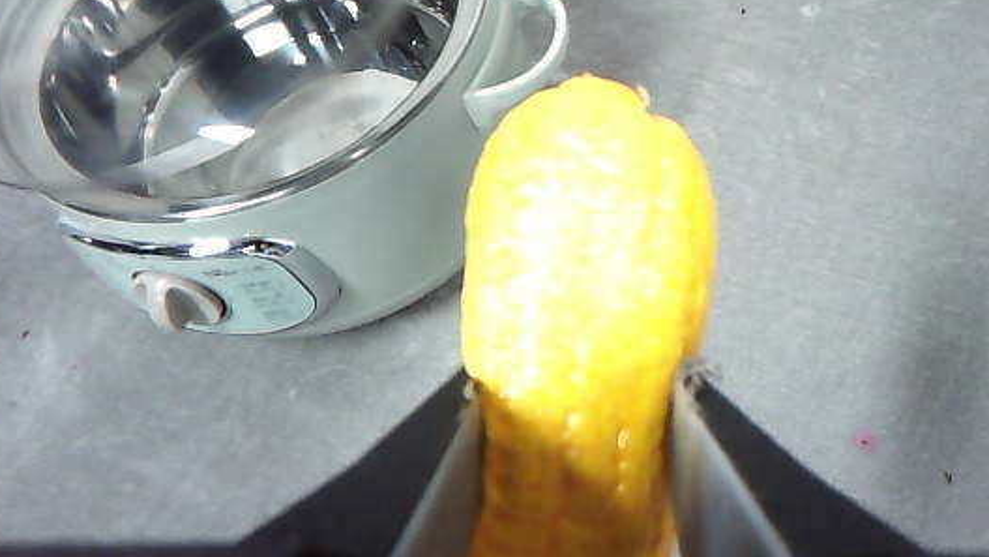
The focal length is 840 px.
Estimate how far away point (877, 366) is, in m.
0.398
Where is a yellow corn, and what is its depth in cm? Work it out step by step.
Pixel: (583, 284)
Endpoints: (473, 374), (671, 383)
Size in pixels = sqrt((671 - 473)^2 + (383 - 374)^2) = 198 px
Actual size ≈ 2.9 cm
Depth = focal length * actual size / size in pixels = 840 * 2.9 / 198 = 12.3 cm
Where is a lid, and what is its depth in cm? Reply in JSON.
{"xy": [83, 4], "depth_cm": 41.5}
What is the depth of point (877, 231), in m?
0.433
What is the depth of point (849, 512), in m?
0.089
